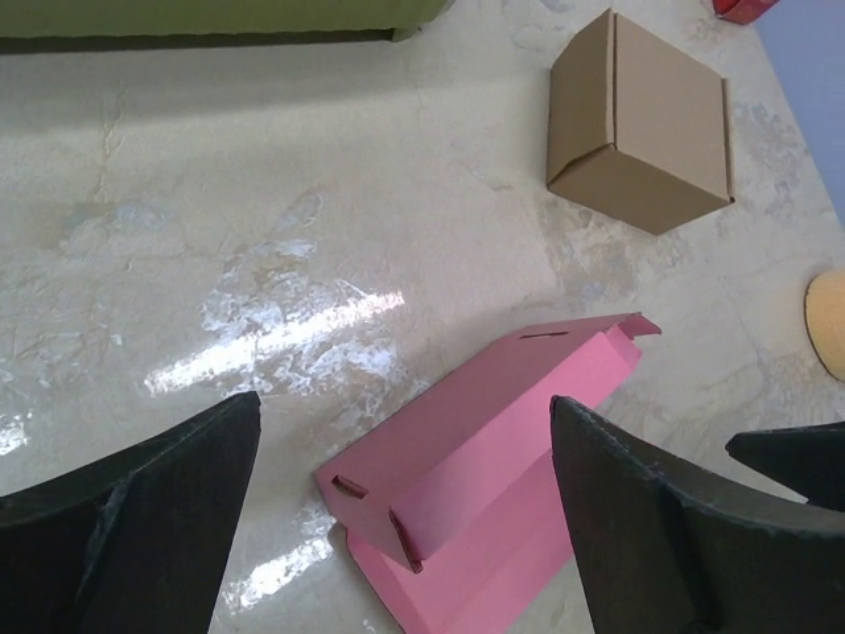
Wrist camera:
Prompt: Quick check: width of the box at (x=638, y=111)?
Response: 13 cm

